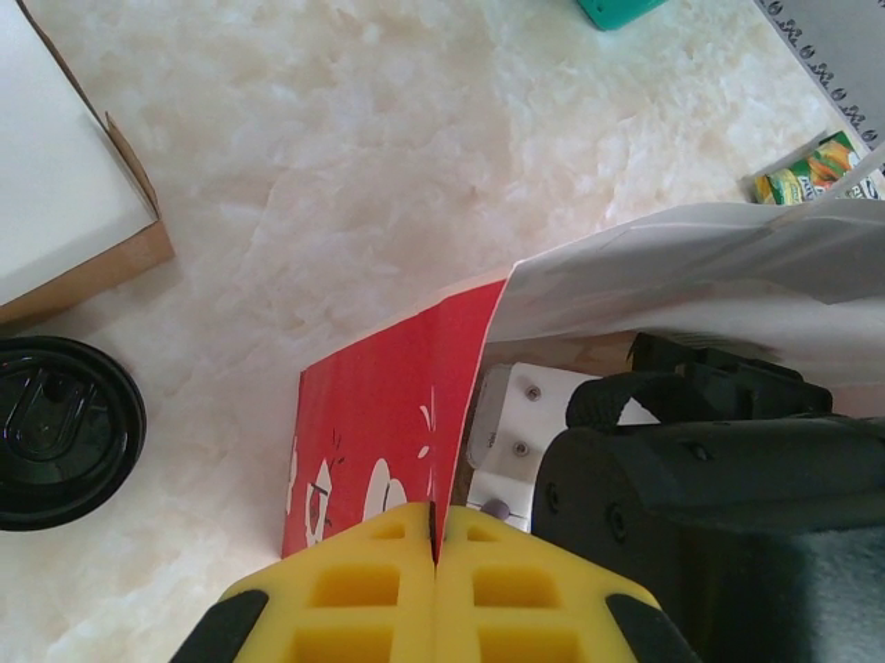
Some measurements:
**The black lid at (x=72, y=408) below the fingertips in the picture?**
no

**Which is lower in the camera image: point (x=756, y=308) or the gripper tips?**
the gripper tips

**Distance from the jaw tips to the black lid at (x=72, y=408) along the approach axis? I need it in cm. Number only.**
15.1

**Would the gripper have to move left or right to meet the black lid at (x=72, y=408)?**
left

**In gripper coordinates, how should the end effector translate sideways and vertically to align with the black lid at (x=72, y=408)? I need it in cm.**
left by 17.8 and down by 7.5

